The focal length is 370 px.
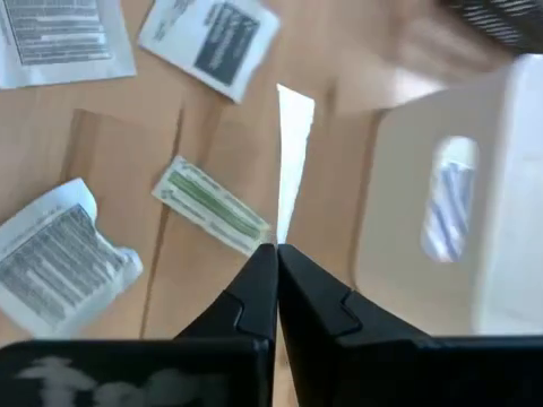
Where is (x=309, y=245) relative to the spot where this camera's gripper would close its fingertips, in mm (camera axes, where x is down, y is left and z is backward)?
(6, -17, -99)

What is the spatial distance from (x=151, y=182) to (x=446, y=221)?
19.8 cm

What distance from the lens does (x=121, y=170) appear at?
0.156m

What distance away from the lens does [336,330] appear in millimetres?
61

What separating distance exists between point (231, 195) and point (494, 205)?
11.4cm

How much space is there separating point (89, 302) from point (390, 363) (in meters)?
0.141

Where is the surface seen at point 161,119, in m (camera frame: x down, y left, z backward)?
(-0.038, 0.050, -0.164)

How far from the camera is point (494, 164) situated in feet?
0.514

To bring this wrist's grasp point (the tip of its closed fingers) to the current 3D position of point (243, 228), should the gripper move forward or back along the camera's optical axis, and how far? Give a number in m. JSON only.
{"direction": "forward", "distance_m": 0.077}

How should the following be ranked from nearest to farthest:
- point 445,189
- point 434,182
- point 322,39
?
point 434,182 < point 322,39 < point 445,189

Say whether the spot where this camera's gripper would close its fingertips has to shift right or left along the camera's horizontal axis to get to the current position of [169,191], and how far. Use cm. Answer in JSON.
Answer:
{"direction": "left", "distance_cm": 5.1}

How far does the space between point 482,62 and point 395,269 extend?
191mm

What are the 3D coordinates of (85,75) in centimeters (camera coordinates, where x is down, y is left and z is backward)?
(-5.3, 7.6, -14.6)

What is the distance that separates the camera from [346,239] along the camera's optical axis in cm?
22.3

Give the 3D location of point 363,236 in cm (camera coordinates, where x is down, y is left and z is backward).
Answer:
(1.9, -5.4, -22.0)

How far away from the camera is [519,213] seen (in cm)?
30.8

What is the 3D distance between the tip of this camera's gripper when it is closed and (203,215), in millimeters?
76

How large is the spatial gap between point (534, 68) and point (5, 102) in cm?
22.6

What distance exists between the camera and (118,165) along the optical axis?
0.508 ft

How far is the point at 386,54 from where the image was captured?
234 millimetres

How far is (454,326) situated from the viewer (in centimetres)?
16.4

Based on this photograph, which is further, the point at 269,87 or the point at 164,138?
the point at 269,87

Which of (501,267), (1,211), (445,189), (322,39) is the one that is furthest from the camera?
(501,267)

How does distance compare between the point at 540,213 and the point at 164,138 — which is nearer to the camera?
the point at 164,138

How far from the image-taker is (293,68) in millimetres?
199

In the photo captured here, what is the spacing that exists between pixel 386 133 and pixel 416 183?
0.139ft

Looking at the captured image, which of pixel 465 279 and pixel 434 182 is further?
pixel 434 182
